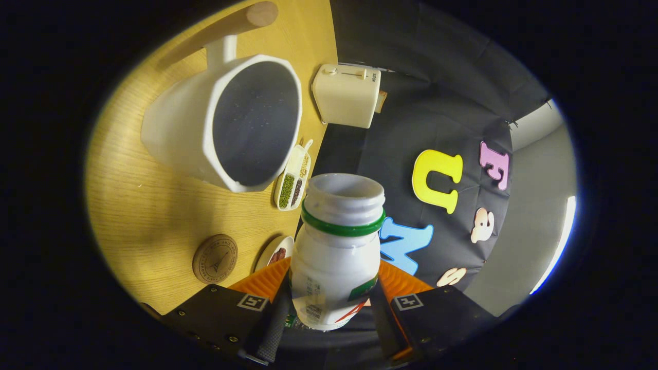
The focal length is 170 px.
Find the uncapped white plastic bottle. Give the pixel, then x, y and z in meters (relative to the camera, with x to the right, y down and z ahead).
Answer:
[336, 252], at (0.002, 0.035, 0.081)

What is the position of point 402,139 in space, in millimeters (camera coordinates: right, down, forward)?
(360, -313, 780)

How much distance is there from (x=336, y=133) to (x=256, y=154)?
74.7cm

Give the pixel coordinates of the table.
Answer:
[139, 205]

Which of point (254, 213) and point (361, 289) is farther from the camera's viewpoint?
point (254, 213)

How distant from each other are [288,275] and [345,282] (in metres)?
0.048

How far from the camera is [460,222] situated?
728mm

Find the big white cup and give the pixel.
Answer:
[226,121]

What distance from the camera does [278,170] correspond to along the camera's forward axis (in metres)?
0.118

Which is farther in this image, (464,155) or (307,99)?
(464,155)

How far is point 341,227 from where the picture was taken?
0.251 ft

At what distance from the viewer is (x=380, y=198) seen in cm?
8.1

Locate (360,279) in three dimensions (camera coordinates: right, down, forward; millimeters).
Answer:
(16, 60, 86)

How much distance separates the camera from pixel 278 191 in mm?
349

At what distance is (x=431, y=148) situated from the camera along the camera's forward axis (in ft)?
2.520

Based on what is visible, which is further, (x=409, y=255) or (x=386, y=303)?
(x=409, y=255)

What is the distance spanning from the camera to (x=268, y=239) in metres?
0.373

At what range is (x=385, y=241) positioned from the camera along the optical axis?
0.746 metres

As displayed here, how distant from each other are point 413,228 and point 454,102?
103.3 centimetres

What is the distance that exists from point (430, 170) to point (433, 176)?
3.7 centimetres
